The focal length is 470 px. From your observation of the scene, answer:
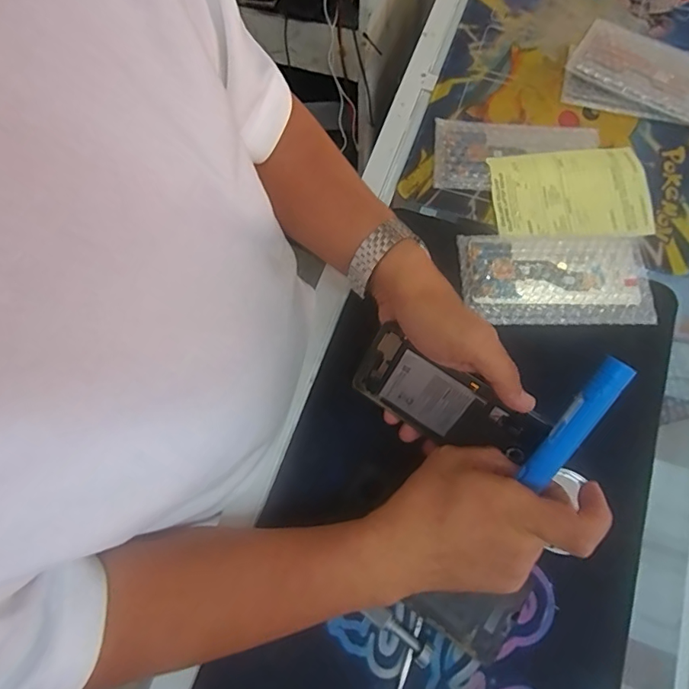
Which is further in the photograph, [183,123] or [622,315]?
[622,315]

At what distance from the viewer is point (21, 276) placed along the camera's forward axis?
0.632 ft

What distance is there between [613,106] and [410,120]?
0.730ft

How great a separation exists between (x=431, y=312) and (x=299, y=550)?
0.600 feet

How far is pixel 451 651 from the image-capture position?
0.359 meters

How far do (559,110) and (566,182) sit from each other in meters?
0.108

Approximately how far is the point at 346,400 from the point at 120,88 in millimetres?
294

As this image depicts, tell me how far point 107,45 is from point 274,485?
32.5 cm

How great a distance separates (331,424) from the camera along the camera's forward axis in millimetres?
427

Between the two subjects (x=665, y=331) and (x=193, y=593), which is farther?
(x=665, y=331)

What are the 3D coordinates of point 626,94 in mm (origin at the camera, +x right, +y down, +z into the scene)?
(308, -273, 514)

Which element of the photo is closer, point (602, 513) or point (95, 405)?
point (95, 405)

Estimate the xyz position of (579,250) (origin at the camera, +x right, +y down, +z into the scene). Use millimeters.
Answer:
(228, -91, 457)

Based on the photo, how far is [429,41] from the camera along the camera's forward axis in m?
0.572

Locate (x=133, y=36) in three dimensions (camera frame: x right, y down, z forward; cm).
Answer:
(-9.6, -14.0, 21.4)

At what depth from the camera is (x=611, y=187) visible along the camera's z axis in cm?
47.7

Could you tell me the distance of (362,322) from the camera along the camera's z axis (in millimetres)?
452

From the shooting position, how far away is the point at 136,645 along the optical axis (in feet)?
1.011

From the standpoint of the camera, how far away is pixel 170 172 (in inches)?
9.66

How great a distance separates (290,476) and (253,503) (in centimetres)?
3.8

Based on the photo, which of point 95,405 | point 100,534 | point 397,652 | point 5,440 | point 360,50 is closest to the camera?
point 5,440

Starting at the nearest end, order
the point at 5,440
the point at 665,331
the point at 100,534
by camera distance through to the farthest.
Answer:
the point at 5,440 < the point at 100,534 < the point at 665,331

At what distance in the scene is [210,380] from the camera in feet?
1.001
